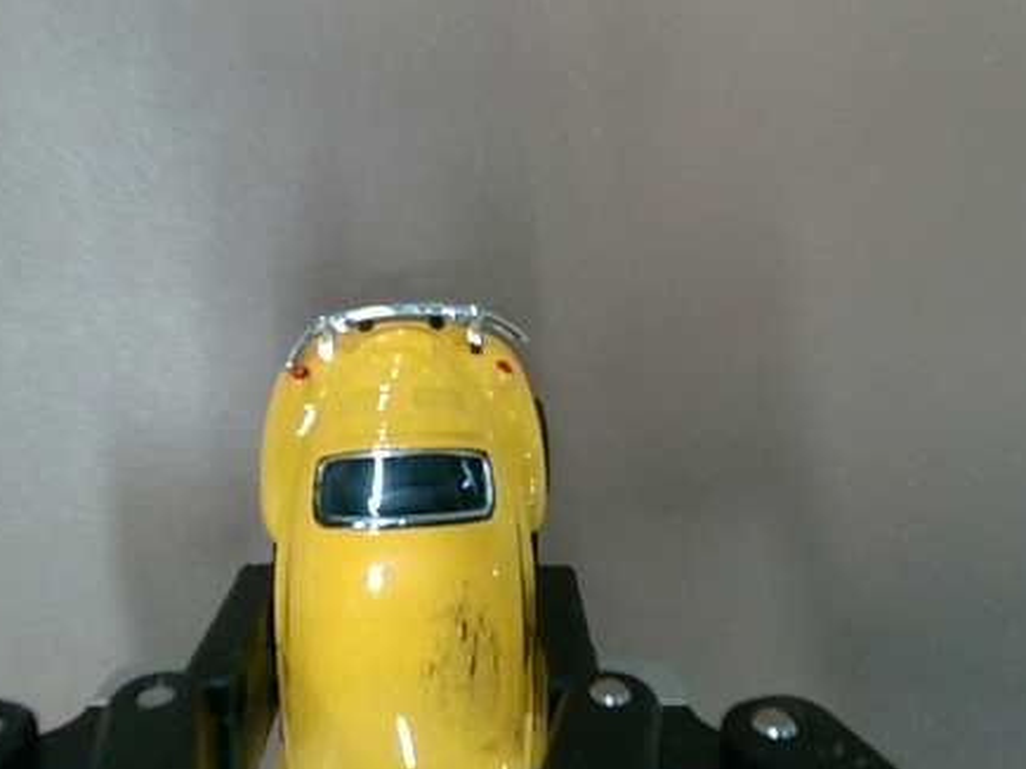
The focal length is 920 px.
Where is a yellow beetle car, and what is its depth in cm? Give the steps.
Position in the image: (404, 482)
Opposite edges: (274, 564), (534, 564)
Span in pixels = 534 − 274 = 260 px
Physical span ≈ 3.8 cm
Depth = focal length × physical span / span in pixels = 920 × 3.8 / 260 = 13.4 cm
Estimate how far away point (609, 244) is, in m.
0.209
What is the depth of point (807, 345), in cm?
21.6
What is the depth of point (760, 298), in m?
0.214
